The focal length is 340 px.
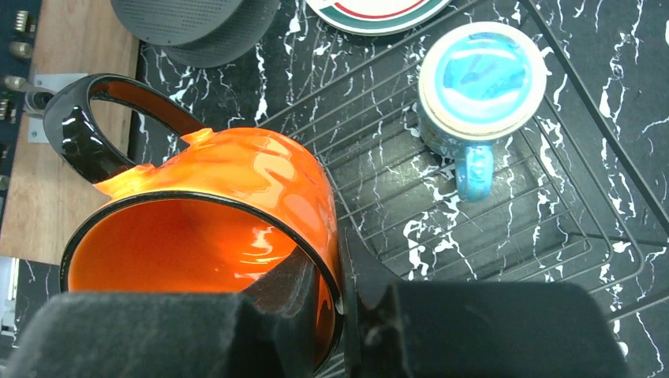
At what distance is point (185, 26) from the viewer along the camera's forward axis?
1.236ft

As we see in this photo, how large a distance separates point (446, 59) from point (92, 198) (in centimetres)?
47.7

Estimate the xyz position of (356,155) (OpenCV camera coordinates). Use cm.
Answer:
(2.4, -4.2, 39.3)

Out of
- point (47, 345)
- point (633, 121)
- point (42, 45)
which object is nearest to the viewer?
point (47, 345)

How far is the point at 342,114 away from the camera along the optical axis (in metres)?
0.40

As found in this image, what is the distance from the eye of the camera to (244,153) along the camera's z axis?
0.12 m

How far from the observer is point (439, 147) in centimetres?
30.6

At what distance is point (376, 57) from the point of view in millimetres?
392

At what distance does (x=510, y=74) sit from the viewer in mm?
226

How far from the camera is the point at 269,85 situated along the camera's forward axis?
42.2 centimetres

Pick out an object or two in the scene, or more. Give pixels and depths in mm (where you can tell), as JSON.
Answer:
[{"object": "blue mug", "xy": [481, 79], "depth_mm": 231}, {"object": "small orange cup", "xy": [222, 205]}, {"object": "green-and-red rimmed plate", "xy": [379, 9]}, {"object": "wire dish rack", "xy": [505, 228]}, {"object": "wooden board", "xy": [87, 43], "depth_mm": 476}, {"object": "black spool-like disc", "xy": [188, 24], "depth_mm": 376}]

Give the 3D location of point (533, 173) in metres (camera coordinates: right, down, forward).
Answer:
(0.204, -0.019, 0.348)

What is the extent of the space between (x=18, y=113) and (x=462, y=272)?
404 millimetres

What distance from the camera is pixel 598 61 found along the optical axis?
33.9cm

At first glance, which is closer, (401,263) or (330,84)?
(401,263)

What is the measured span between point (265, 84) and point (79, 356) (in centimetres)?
42.5
